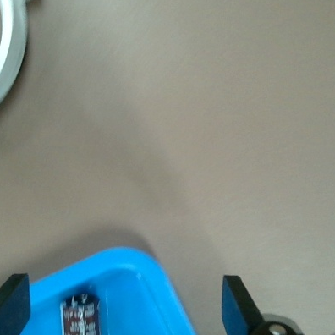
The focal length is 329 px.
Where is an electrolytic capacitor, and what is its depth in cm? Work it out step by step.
Position in the image: (80, 330)
Opposite edges: (62, 332), (100, 330)
Span in the image = √((100 - 62)² + (332 - 330)²) = 38 px
Real span ≈ 2.7 cm
Depth = focal length · real span / span in the image = 329 · 2.7 / 38 = 23.4 cm
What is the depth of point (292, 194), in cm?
25.2
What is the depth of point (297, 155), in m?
0.25
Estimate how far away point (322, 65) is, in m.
0.25
